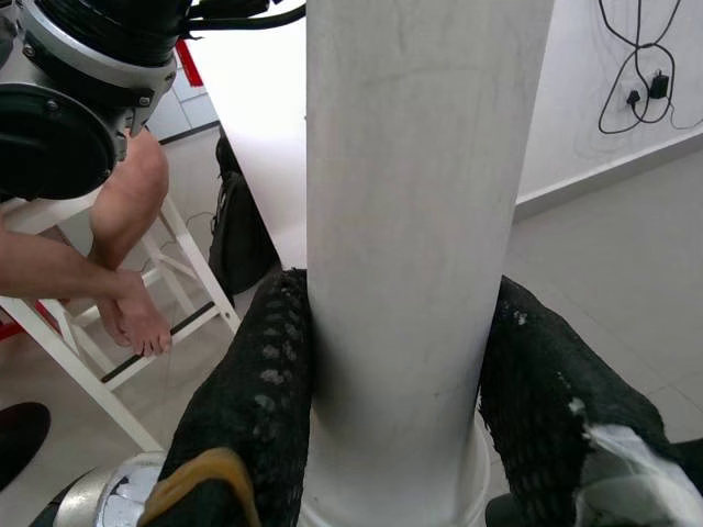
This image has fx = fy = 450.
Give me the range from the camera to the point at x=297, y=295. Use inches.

3.2

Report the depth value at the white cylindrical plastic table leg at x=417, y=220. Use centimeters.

6.2

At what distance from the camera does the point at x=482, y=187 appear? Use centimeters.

6.2

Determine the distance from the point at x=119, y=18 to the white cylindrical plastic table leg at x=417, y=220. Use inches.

7.3

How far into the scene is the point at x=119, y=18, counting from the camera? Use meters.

0.180

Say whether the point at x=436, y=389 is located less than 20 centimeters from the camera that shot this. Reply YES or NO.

YES.

